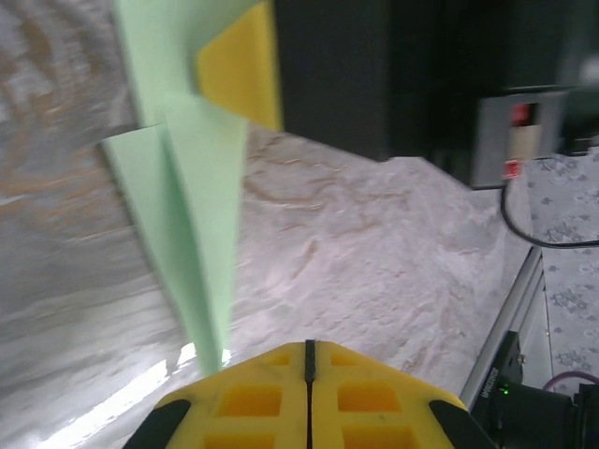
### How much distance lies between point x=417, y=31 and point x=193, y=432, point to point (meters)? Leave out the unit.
0.11

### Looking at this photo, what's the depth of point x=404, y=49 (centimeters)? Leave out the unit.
11

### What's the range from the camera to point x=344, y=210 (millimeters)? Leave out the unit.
197

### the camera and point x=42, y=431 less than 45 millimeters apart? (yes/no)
no

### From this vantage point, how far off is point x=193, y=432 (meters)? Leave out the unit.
0.05

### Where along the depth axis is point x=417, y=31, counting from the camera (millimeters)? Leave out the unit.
104

